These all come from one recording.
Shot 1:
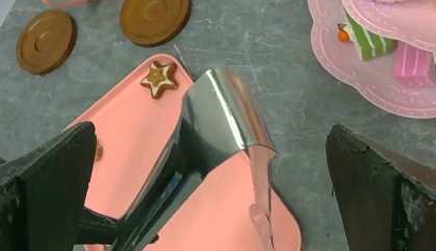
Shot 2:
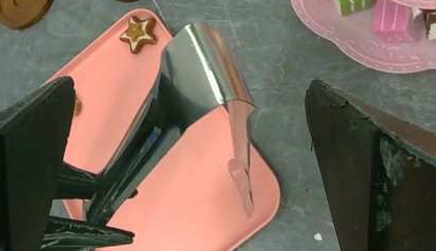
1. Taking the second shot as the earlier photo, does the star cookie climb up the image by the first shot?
no
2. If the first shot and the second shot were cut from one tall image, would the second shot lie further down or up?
down
